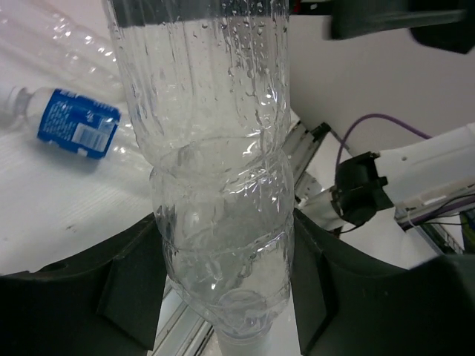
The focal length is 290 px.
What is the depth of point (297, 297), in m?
0.116
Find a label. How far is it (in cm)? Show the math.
Pixel: (79, 124)
Edges: (69, 150), (88, 97)
Span in the image = sqrt((88 - 69)^2 + (150 - 97)^2) = 56 px
Real span ≈ 6.2 cm
Depth = focal length * real span / span in the image = 290 * 6.2 / 56 = 32.1 cm
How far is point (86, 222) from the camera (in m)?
0.314
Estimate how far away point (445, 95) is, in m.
0.591
